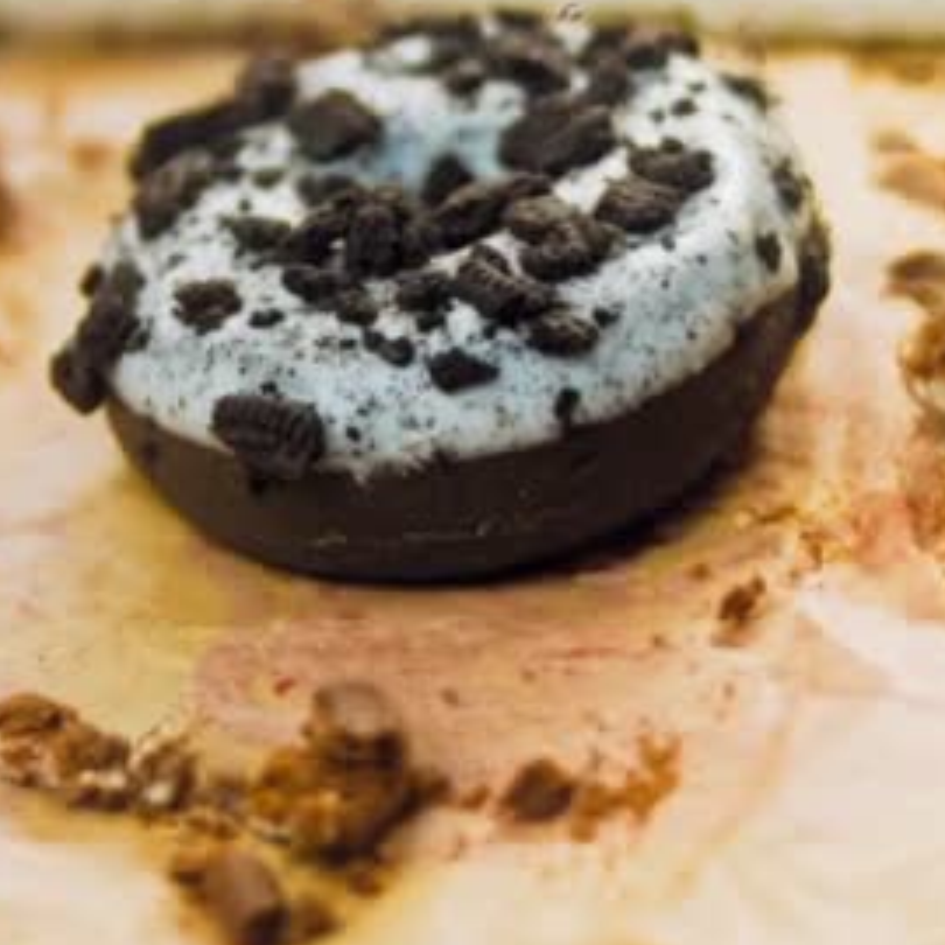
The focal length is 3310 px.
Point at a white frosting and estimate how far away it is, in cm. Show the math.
Location: (523, 393)
Edges: (117, 365), (810, 204)
Size in pixels = sqrt((810 - 117)^2 + (365 - 204)^2) = 711 px
Physical size ≈ 7.3 cm
Distance = focal length * physical size / size in pixels = 3310 * 7.3 / 711 = 34.0 cm
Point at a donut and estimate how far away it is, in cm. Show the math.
Location: (453, 295)
Edges: (54, 379), (817, 211)
Size in pixels = sqrt((817 - 54)^2 + (379 - 211)^2) = 781 px
Physical size ≈ 8.1 cm
Distance = focal length * physical size / size in pixels = 3310 * 8.1 / 781 = 34.3 cm
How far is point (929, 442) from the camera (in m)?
0.350
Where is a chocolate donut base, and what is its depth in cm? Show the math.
Location: (477, 488)
Edges: (204, 530), (757, 411)
Size in pixels = sqrt((757 - 204)^2 + (530 - 411)^2) = 566 px
Physical size ≈ 5.8 cm
Distance = focal length * physical size / size in pixels = 3310 * 5.8 / 566 = 33.9 cm
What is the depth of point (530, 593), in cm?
34.4
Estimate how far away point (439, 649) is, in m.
0.339
